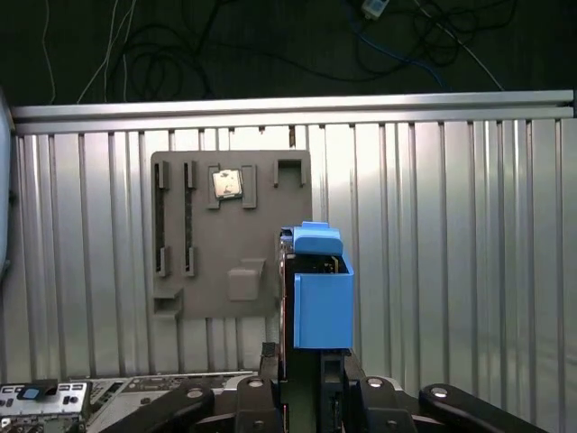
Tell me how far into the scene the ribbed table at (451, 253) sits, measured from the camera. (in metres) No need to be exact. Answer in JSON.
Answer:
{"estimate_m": 0.48}
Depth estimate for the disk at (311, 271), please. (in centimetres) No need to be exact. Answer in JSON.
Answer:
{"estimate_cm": 12}
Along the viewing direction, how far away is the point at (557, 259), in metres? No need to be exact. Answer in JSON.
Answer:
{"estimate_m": 0.48}
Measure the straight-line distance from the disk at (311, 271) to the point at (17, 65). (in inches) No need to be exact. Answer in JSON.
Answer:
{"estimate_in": 66}
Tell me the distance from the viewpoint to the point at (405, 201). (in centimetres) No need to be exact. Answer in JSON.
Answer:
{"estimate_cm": 48}
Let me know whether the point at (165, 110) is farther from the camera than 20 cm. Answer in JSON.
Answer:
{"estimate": true}
